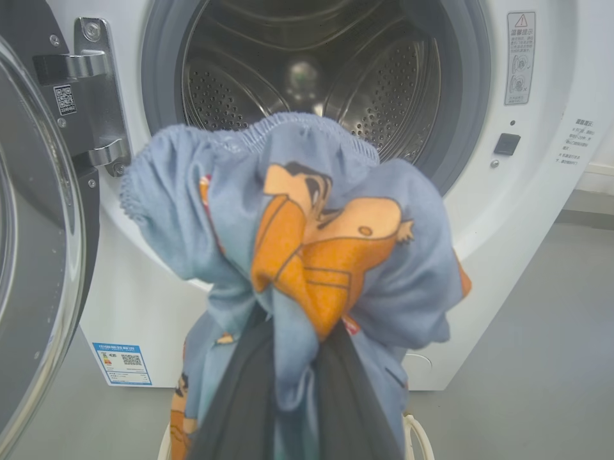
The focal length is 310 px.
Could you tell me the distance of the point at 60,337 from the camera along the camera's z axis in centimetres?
16.8

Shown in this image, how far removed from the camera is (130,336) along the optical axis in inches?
16.35

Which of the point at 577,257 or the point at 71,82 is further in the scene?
the point at 577,257

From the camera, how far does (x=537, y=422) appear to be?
544 mm

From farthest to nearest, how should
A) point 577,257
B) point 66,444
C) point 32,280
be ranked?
point 577,257 > point 66,444 > point 32,280

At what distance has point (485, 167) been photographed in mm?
335

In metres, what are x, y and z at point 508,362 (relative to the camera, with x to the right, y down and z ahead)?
(0.414, 0.274, 0.646)

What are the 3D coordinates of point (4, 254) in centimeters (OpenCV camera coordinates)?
(-20.4, 1.7, 19.9)

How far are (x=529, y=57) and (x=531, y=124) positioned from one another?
6.6cm

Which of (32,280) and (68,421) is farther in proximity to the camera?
(68,421)

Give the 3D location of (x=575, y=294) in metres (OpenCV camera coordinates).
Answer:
(0.742, 0.181, 0.855)

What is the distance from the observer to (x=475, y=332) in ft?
1.515

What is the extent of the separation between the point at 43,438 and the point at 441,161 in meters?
0.653

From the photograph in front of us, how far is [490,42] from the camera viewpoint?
267 mm

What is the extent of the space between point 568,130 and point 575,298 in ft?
2.556

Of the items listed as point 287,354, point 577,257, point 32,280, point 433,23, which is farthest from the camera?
point 577,257

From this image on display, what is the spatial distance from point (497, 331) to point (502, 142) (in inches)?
21.94

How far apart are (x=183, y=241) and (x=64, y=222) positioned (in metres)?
0.130

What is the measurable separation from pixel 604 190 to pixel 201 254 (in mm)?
1626

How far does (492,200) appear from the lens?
1.165 ft

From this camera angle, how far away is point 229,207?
0.069m

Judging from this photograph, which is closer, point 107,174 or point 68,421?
point 107,174

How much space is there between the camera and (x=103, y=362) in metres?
0.444
